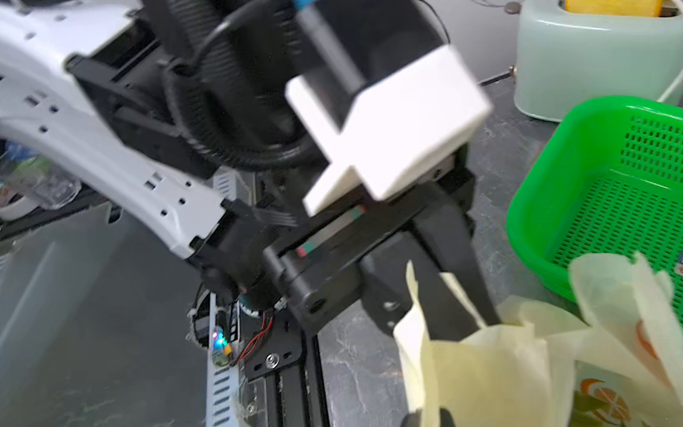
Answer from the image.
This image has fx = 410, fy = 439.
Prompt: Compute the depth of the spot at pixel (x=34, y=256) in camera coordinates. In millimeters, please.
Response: approx. 771 mm

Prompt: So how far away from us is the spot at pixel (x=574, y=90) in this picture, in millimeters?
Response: approx. 502 mm

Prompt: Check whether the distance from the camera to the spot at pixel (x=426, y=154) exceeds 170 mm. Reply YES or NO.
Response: NO

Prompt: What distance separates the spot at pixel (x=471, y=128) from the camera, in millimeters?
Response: approx. 99 mm

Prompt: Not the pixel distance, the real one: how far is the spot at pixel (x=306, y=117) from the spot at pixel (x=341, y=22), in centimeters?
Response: approx. 3.5 cm

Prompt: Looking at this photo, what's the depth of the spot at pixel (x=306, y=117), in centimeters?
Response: approx. 12.4 cm

